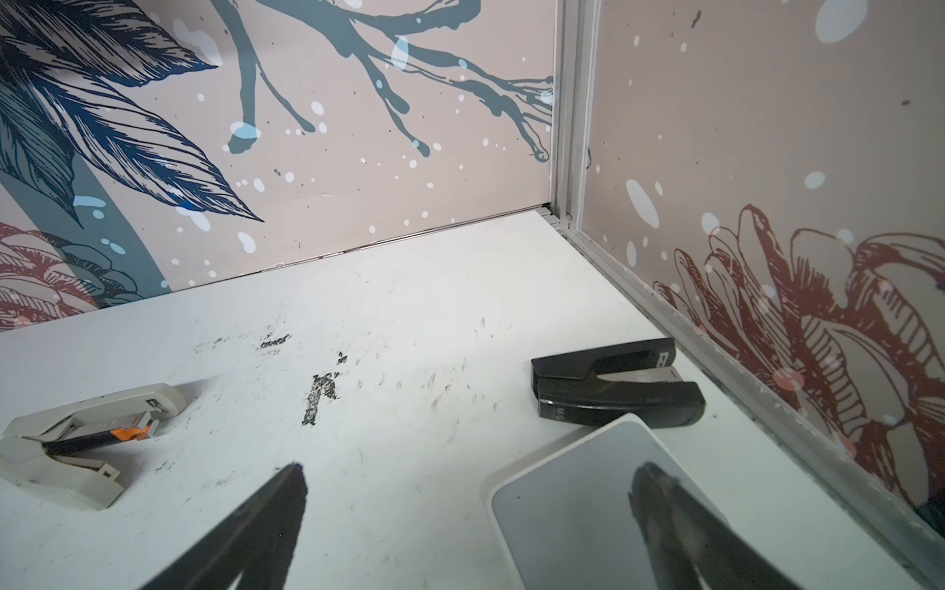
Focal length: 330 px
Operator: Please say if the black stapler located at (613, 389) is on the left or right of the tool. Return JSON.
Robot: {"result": "right"}
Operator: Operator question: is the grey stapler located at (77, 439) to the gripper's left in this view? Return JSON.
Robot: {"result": true}
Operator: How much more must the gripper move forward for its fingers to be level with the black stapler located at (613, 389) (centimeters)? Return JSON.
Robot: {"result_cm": 10.3}
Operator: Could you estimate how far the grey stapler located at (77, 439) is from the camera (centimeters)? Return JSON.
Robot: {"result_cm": 23.1}
